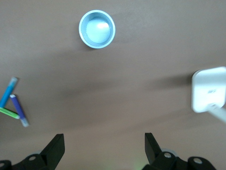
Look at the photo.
Prompt: Tell me how far the end effector's fingertips are from the blue cup at pixel (x=96, y=29).
Response: 35.4 centimetres, roughly.

